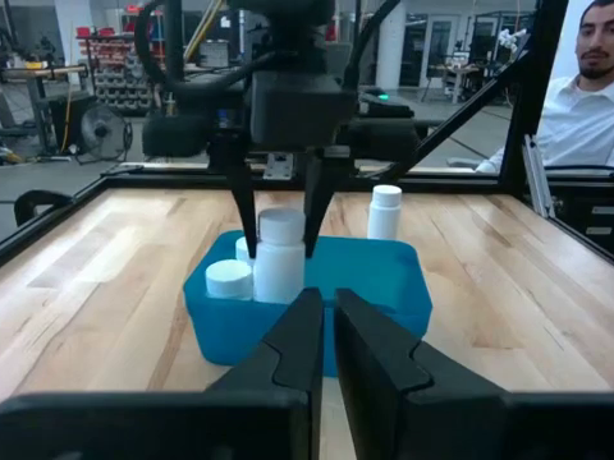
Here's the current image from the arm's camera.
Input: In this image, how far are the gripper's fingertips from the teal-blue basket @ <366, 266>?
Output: 0.315 m
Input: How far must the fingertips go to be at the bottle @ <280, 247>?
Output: 0.202 m
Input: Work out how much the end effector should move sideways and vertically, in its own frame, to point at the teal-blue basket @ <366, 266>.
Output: 0.064 m to the right and 0.117 m down
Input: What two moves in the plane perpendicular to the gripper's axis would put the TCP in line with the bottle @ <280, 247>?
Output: 0.019 m to the left and 0.060 m down
